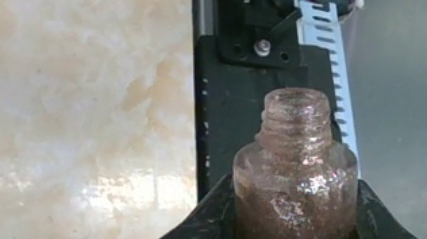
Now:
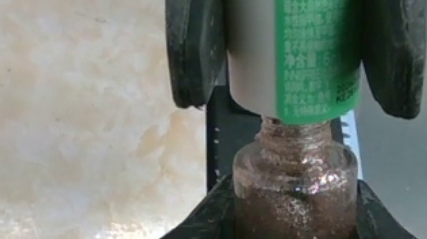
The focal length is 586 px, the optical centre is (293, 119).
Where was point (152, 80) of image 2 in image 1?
[136, 29]
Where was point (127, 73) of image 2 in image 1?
[111, 22]
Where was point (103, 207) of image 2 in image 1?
[89, 161]
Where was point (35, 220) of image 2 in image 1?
[19, 175]
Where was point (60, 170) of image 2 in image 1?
[43, 124]
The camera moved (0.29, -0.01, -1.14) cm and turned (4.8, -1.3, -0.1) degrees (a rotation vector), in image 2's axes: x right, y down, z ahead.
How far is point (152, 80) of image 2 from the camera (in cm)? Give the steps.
In image 1: (136, 29)
Lens distortion: small
With the camera's turn undone = (136, 29) rotated by (-4.8, 1.3, 0.1) degrees = (152, 79)
Parallax in y = 79 - 80 = -1 px, too small to triangulate
Estimated depth ≈ 44.5 cm
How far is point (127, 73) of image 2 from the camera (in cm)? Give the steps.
In image 1: (111, 22)
Lens distortion: small
With the camera's turn undone = (111, 22) rotated by (-4.8, 1.3, 0.1) degrees = (127, 72)
Parallax in y = 72 - 73 = -1 px, too small to triangulate
Estimated depth ≈ 43.9 cm
